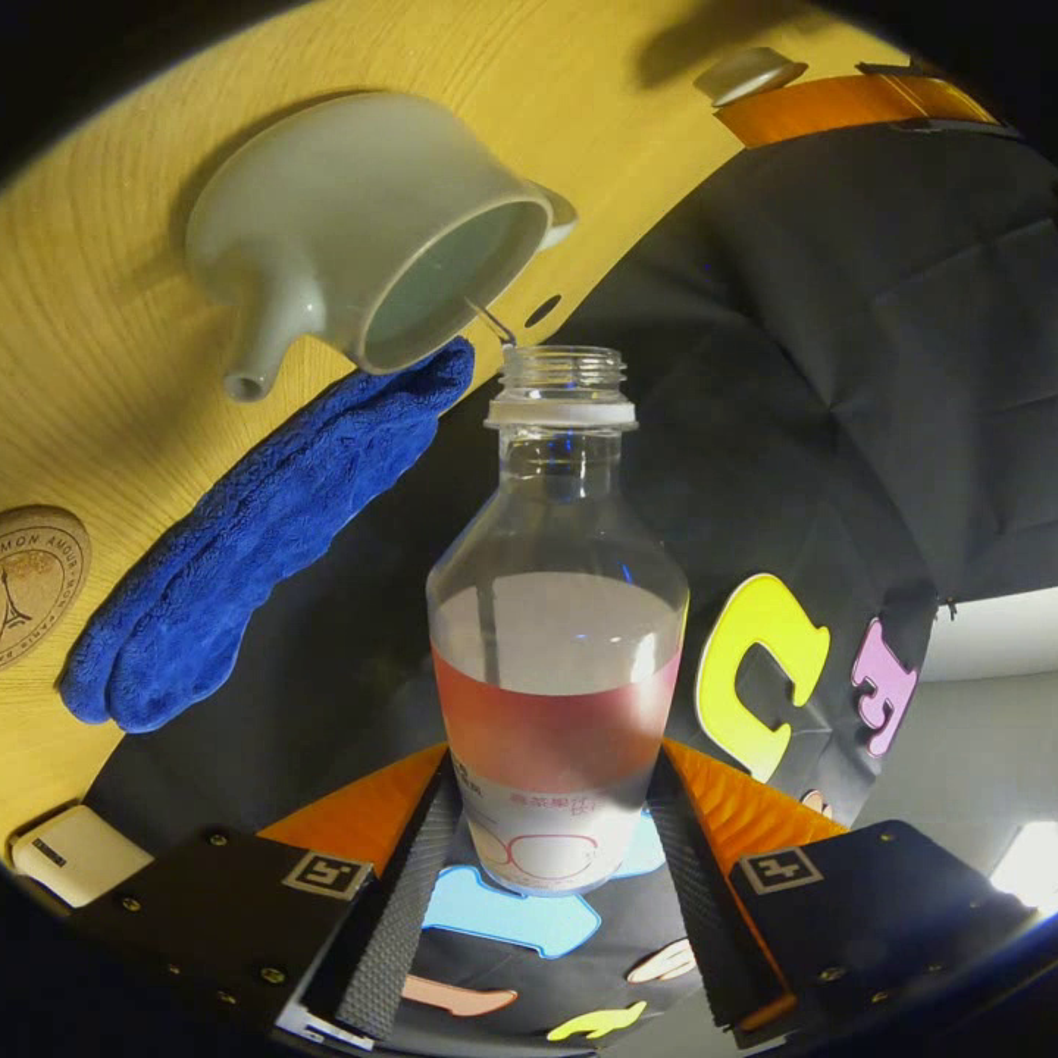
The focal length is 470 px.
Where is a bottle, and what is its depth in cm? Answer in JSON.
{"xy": [556, 582], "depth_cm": 8.6}
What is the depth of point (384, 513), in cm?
49.8
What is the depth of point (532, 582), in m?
0.087
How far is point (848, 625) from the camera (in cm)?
83.2
